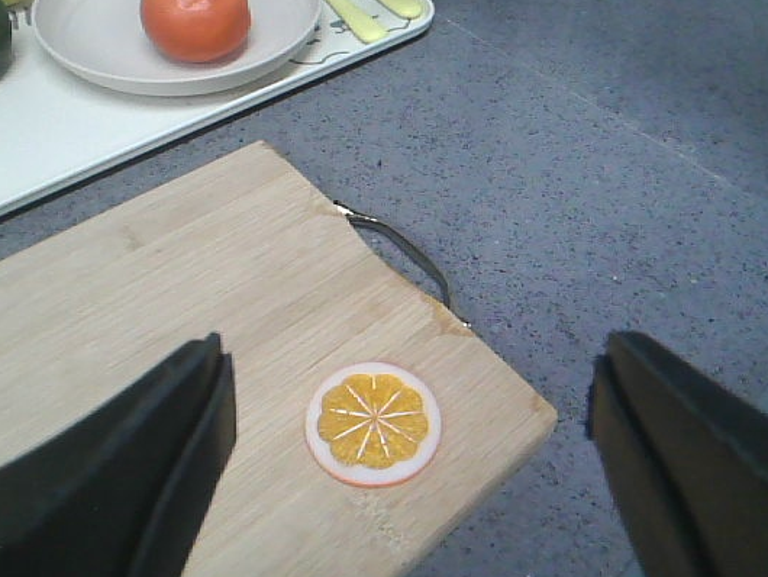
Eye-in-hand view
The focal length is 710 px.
### Which half of the picture would contain the part of the wooden cutting board located at (234, 250), right or left, after a flip that keeps the left and right edges where they are?
left

### Nudging the white tray located at (41, 131) so it sits nearer the image's vertical centre line means moving it which way, left or right?
right

### Pulling the white tray located at (41, 131) to centre it in the picture: is the trailing edge its right or left side?
left

